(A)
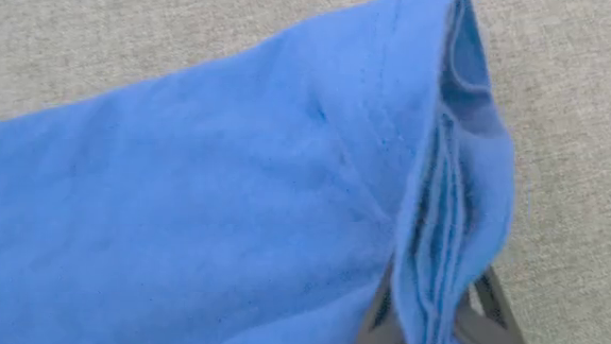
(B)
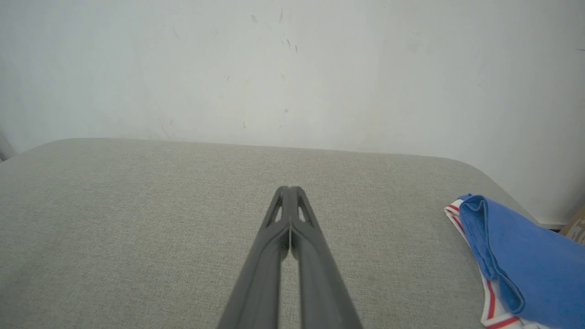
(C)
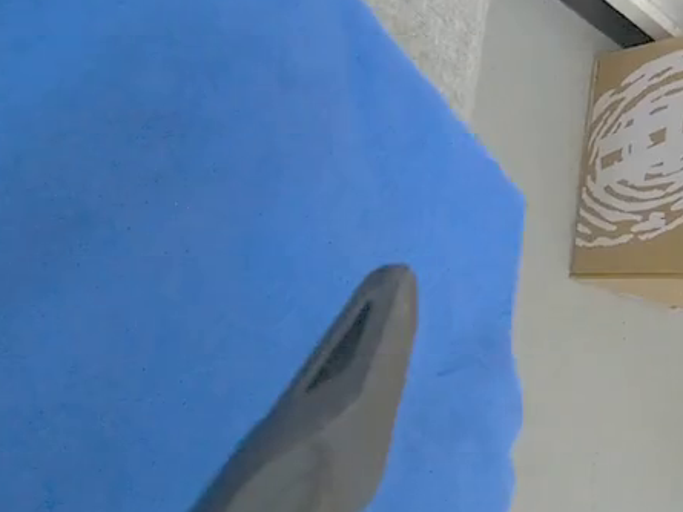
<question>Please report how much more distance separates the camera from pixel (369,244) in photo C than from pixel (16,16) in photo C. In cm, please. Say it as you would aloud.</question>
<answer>four centimetres</answer>
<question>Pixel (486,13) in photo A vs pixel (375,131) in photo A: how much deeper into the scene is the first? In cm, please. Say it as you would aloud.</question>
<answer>three centimetres</answer>
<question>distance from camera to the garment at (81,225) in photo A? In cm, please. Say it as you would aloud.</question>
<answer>sixteen centimetres</answer>
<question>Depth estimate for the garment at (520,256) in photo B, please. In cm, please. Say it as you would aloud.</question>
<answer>twenty-two centimetres</answer>
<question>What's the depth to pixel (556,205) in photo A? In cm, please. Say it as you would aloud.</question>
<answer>fourteen centimetres</answer>
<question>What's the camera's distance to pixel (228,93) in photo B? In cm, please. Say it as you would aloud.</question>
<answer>sixty-two centimetres</answer>
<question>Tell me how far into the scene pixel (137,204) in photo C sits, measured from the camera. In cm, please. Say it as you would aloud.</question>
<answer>fourteen centimetres</answer>
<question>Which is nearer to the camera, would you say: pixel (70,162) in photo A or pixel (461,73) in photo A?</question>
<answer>pixel (461,73) in photo A</answer>
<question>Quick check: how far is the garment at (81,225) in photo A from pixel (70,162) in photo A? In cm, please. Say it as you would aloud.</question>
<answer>two centimetres</answer>
